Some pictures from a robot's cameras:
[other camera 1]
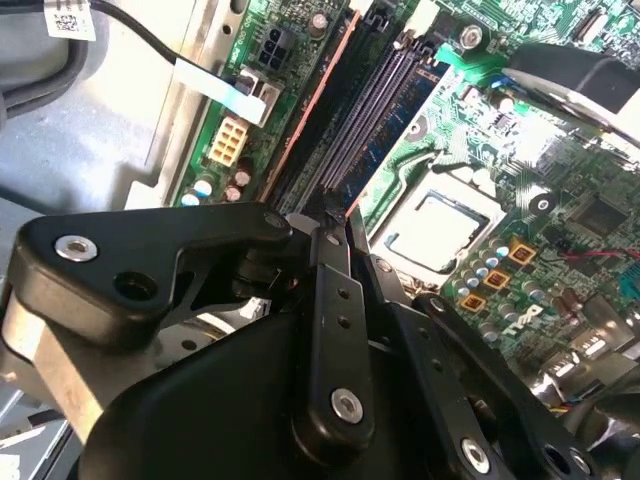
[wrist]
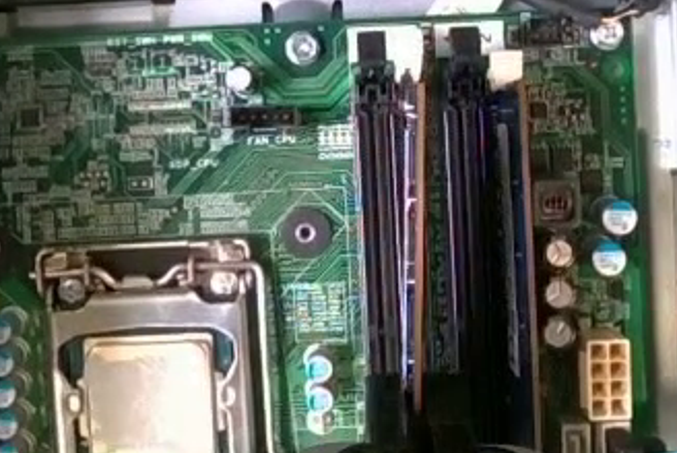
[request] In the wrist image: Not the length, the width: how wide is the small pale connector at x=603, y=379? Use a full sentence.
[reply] A gripper closing on the small pale connector at x=603, y=379 needs an opening of about 1.2 cm.
